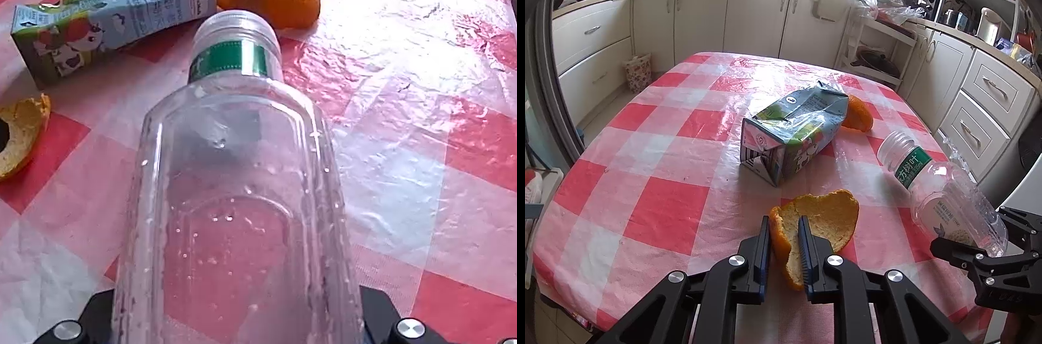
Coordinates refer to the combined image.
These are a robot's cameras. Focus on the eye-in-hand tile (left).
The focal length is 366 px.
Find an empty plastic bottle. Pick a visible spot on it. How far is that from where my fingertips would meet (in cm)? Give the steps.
Where the fingertips would meet: pixel (241, 270), depth: about 12.9 cm
Empty plastic bottle: pixel (239, 247), depth: about 8.4 cm
Ahead = object depth - fingertip depth = 8.4 - 12.9 = -4.5 cm
Right of the fingertips: about -0.1 cm
Down from the fingertips: about -1.8 cm
Total distance = sqrt(ahead^2 + right^2 + down^2) = sqrt((-4.5)^2 + (-0.1)^2 + (-1.8)^2) = 4.8 cm
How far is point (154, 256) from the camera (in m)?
0.08
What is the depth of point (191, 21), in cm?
22.4
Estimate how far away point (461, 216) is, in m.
0.14
